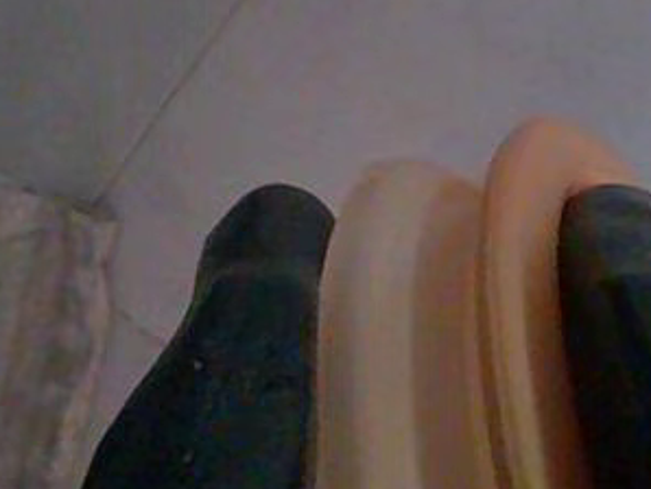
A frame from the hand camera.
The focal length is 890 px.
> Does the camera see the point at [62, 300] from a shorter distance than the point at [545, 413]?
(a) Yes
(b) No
b
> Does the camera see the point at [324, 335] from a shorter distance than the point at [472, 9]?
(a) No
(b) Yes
b
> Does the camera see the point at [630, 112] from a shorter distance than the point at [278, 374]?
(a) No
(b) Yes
a
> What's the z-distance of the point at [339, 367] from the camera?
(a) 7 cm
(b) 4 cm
a
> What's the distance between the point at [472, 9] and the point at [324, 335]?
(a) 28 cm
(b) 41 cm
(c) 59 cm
c
